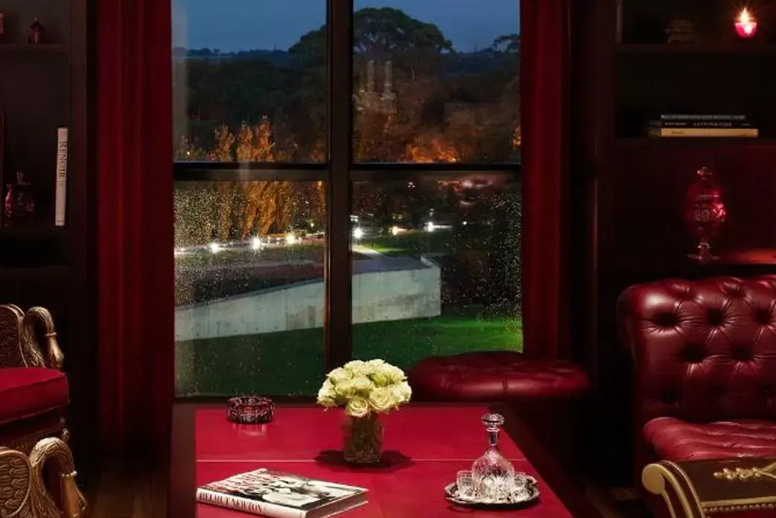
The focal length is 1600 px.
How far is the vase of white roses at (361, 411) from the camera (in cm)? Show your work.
Opposite edges: (366, 359), (366, 466)
True size ≈ 27.4 cm
Size in pixels = 466 - 359 = 107 px
Distance = focal length · true size / size in pixels = 1600 · 27.4 / 107 = 409.7 cm
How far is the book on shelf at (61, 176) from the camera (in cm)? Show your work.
Opposite edges: (63, 126), (59, 226)
True size ≈ 36.7 cm
Size in pixels = √((63 - 59)² + (226 - 126)²) = 100 px
Distance = focal length · true size / size in pixels = 1600 · 36.7 / 100 = 587.2 cm
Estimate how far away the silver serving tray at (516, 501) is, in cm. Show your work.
Opposite edges: (444, 494), (539, 490)
True size ≈ 22.4 cm
Size in pixels = √((539 - 444)² + (494 - 490)²) = 95 px
Distance = focal length · true size / size in pixels = 1600 · 22.4 / 95 = 377.3 cm
